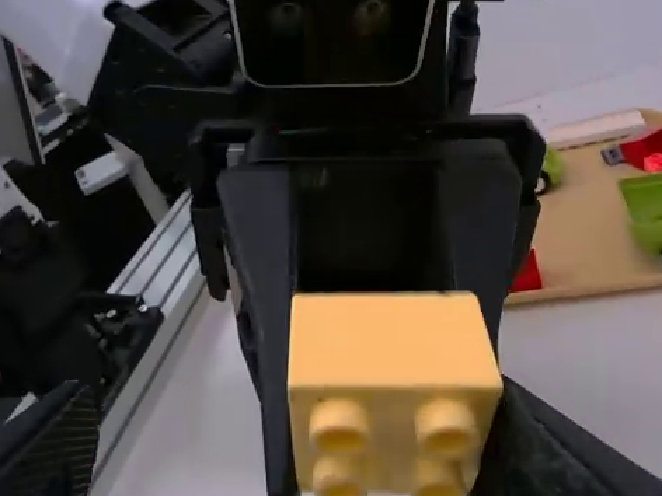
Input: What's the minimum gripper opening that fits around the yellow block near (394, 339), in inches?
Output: 1.3 inches
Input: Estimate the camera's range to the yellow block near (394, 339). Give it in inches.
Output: 3.5 inches
